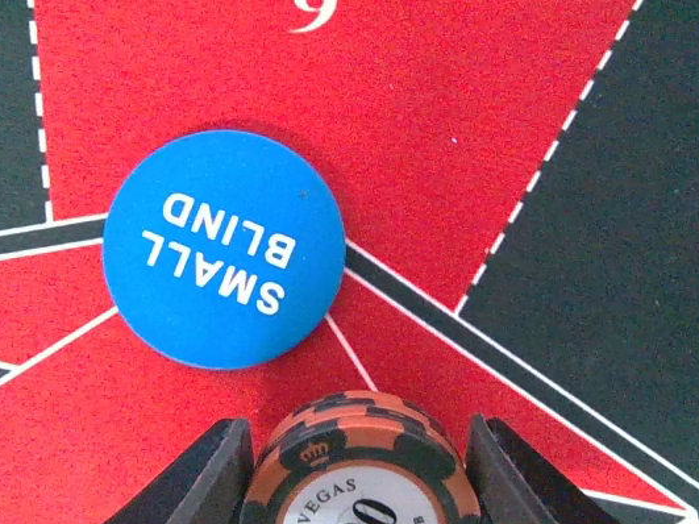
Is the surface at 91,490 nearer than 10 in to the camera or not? Yes.
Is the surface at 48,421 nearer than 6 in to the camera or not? Yes.
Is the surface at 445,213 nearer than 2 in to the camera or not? No.
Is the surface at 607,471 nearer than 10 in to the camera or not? Yes.
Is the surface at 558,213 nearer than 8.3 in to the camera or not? Yes.
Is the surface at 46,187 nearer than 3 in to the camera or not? No.
